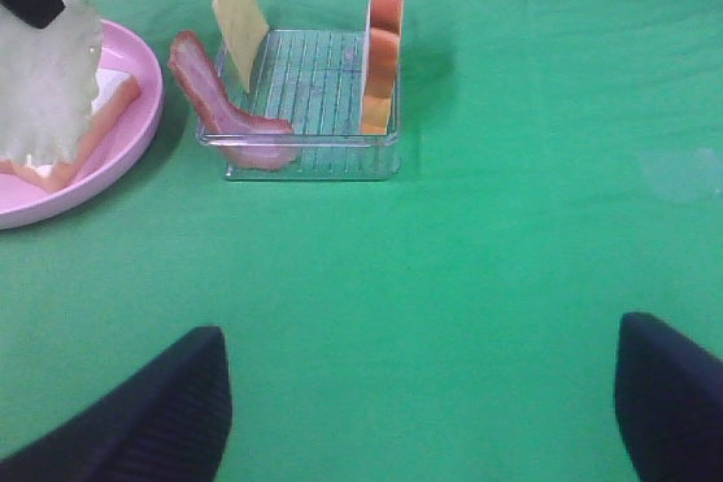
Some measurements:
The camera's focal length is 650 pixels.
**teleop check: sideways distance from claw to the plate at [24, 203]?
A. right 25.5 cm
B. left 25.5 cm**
B. left 25.5 cm

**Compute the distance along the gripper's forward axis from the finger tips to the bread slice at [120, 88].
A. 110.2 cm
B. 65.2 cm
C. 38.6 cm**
C. 38.6 cm

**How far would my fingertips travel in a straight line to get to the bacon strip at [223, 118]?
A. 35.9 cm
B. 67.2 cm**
A. 35.9 cm

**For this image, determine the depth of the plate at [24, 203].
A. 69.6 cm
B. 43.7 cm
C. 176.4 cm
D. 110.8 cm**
B. 43.7 cm

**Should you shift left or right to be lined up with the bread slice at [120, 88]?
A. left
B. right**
A. left

